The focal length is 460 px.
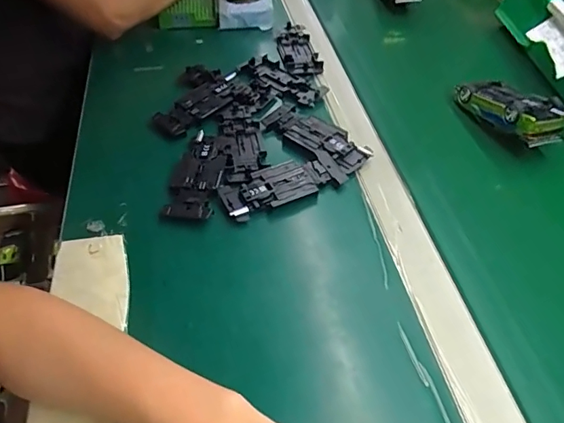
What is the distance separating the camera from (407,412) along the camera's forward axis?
329 millimetres

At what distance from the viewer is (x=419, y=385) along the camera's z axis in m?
0.343

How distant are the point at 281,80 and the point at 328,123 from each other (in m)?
0.110

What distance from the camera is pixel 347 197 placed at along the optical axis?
0.464 m

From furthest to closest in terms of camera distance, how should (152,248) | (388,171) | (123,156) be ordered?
(123,156) → (388,171) → (152,248)

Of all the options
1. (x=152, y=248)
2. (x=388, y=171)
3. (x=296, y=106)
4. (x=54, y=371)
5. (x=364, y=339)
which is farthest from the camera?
(x=296, y=106)

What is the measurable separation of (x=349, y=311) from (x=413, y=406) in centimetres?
8.2

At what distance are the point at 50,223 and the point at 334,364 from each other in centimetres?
54.0

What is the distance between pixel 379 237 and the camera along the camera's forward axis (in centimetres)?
43.6

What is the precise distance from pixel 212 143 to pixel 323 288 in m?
0.202

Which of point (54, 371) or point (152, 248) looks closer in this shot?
point (54, 371)

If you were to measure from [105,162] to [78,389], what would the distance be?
409 mm

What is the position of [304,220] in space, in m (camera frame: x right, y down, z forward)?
(0.020, 0.008, 0.438)

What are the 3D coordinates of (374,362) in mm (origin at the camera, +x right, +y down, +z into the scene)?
(68, 113, 353)

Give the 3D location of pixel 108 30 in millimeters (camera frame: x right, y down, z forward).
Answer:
(-253, -263, 655)

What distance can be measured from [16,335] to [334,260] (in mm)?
257

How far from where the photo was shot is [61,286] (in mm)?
370

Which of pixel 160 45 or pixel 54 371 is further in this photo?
pixel 160 45

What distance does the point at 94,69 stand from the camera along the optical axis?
2.026 ft

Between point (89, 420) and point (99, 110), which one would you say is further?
point (99, 110)

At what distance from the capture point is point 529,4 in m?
0.707

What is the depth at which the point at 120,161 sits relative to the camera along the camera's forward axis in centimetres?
62.5

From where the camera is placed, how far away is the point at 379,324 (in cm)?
37.5
